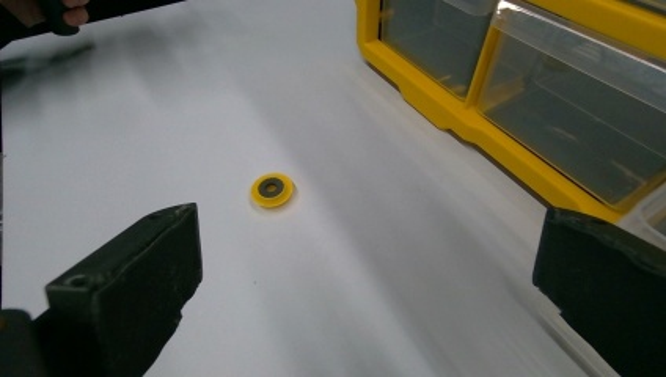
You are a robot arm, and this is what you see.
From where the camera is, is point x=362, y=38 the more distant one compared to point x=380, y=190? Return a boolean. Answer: True
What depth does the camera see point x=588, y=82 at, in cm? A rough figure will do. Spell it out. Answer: Eighteen centimetres
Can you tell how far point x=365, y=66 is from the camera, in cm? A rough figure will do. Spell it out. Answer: Thirty-four centimetres
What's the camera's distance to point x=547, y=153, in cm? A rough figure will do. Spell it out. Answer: Twenty-two centimetres
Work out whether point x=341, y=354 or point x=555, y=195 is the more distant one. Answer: Point x=555, y=195
